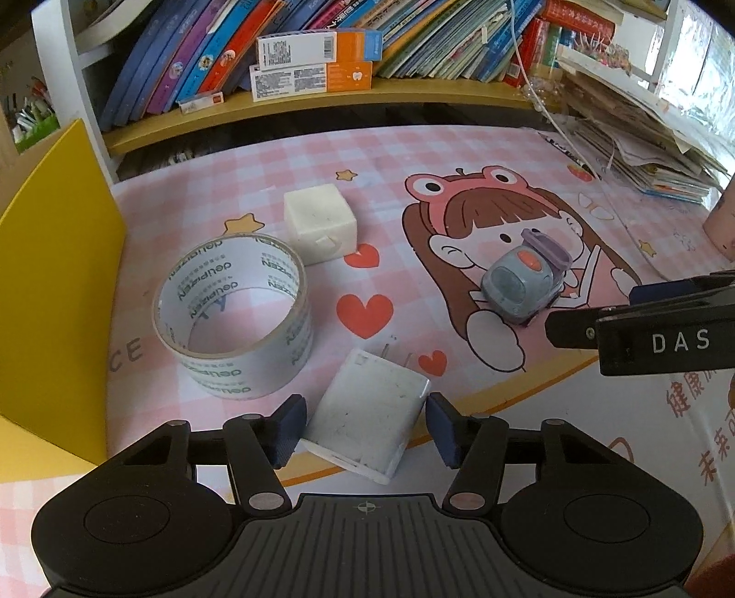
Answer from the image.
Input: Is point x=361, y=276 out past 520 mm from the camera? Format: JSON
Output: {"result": false}
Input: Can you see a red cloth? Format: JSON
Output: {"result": false}
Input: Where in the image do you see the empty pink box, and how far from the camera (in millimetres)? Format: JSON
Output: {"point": null, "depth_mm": null}
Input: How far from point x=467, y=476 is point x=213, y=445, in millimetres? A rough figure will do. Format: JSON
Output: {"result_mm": 69}
